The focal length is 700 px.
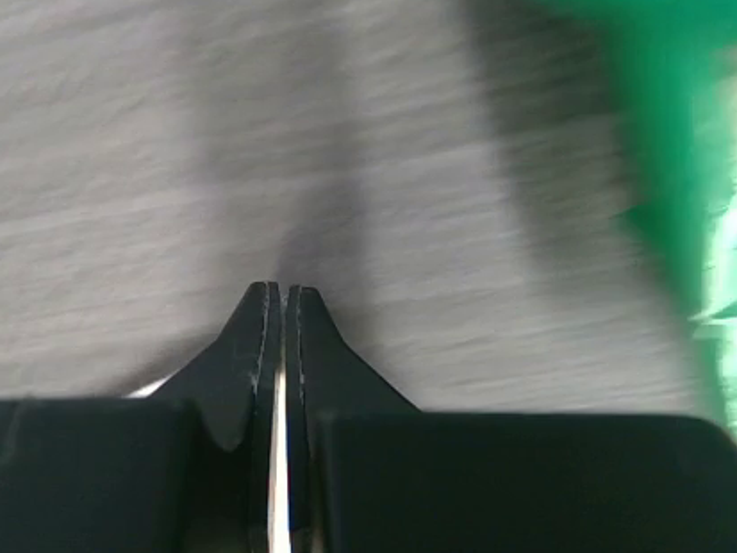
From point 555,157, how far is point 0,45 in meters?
0.124

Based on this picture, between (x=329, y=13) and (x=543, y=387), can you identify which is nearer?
(x=329, y=13)

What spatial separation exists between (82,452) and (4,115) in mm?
144

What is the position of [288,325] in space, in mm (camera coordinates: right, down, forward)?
(-14, 9, 124)

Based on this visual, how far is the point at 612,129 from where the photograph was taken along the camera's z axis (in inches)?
5.69

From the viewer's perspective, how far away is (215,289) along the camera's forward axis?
0.161 meters

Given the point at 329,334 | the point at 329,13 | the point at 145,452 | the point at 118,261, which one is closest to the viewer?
the point at 145,452

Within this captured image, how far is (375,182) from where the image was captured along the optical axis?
15.1 centimetres

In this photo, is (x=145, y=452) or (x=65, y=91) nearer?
(x=145, y=452)

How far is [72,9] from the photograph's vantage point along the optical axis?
143 mm

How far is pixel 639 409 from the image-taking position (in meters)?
0.164

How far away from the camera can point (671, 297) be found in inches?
6.11

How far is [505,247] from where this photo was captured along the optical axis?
0.154 m

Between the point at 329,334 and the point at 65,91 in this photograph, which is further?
the point at 65,91

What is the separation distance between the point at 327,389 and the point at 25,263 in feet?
0.352

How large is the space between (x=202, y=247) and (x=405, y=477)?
0.431ft

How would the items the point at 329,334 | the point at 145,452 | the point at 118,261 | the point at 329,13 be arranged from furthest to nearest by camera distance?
1. the point at 118,261
2. the point at 329,13
3. the point at 329,334
4. the point at 145,452

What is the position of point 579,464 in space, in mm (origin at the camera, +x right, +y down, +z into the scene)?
(10, 9, 35)

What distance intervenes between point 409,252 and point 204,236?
47mm

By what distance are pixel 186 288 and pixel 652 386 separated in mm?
106

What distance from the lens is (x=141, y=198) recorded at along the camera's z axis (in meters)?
0.155

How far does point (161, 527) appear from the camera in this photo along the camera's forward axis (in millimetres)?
37

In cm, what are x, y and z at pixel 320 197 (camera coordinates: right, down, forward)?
(-1.1, -1.8, 15.3)
